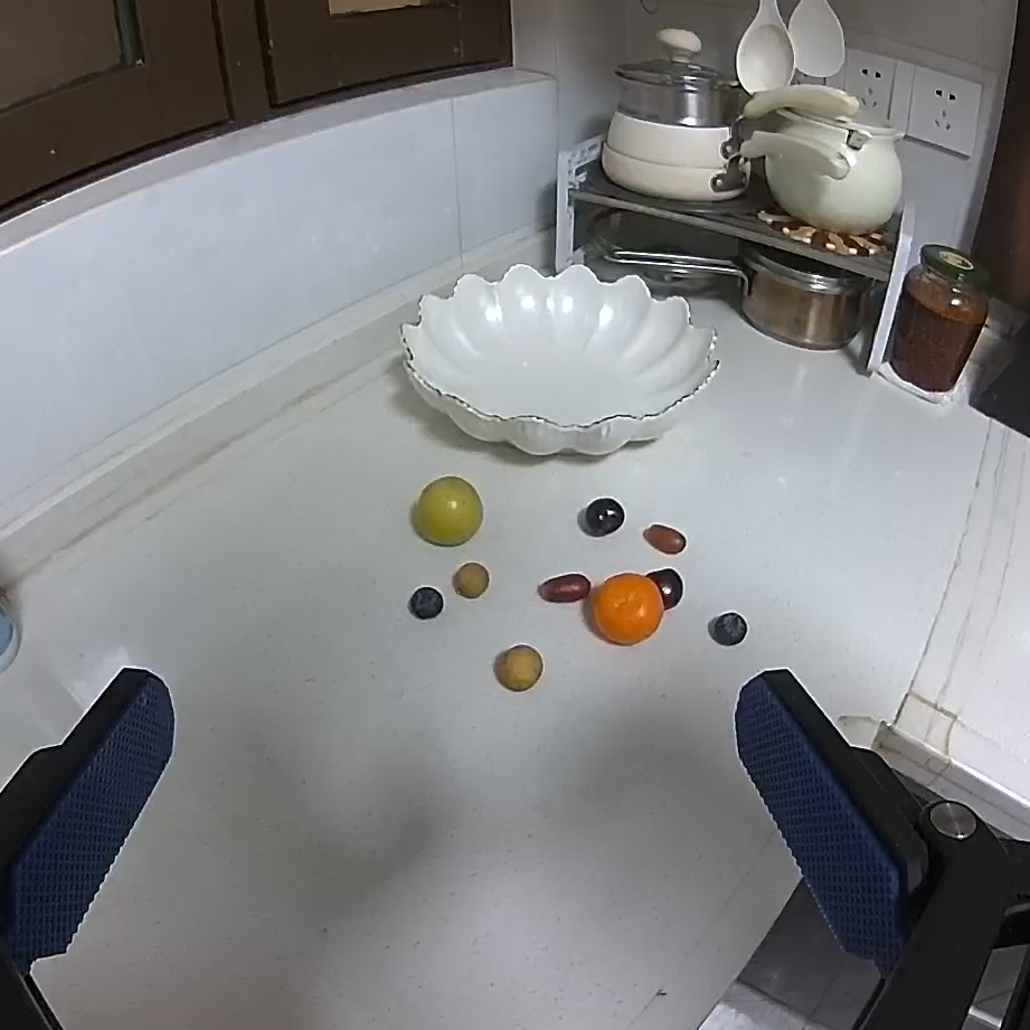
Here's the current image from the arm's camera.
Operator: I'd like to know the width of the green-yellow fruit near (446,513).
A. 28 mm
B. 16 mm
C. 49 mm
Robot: C
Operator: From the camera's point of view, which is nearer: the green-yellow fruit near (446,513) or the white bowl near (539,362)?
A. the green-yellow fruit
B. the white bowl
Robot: A
